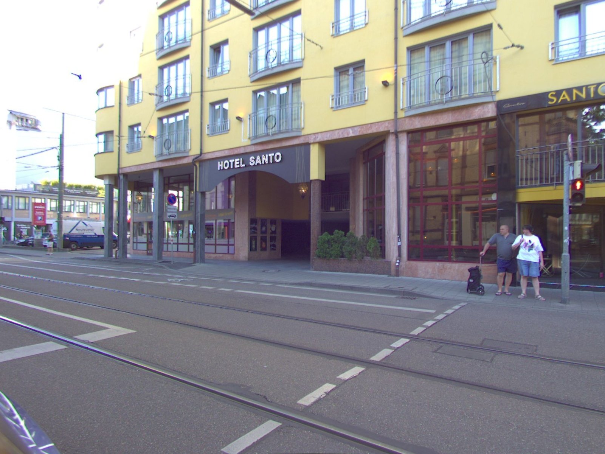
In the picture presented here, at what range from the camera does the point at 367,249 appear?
532 inches

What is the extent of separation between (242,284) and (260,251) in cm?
931

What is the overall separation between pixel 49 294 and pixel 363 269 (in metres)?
9.35

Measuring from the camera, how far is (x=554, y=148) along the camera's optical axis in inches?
411

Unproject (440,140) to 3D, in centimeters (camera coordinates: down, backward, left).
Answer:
(-273, -1210, -449)

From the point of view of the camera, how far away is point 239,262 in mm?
20435

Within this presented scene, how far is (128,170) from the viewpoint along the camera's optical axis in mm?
22228

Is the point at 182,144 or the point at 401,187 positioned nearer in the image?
the point at 401,187

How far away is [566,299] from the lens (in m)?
8.52

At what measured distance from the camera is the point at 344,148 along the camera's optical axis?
1604cm

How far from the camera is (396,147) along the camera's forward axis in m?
12.8

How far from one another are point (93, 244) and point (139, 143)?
1658cm

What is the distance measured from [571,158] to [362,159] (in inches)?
295

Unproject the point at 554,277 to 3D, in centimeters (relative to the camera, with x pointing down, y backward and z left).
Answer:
(148, -1106, -756)

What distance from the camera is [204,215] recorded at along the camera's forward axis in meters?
19.0

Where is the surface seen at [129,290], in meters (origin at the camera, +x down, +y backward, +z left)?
(1.67, -10.34, 4.66)

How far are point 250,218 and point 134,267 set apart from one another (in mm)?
6486

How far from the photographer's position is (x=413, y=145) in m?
12.6

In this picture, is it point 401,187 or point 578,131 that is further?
point 401,187

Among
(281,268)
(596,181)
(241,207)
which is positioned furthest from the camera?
(241,207)

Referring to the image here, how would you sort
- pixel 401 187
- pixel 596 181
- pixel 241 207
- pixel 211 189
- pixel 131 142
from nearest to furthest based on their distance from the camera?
pixel 596 181
pixel 401 187
pixel 211 189
pixel 241 207
pixel 131 142

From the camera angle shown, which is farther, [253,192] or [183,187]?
[183,187]

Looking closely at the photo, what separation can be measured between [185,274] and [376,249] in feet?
26.0
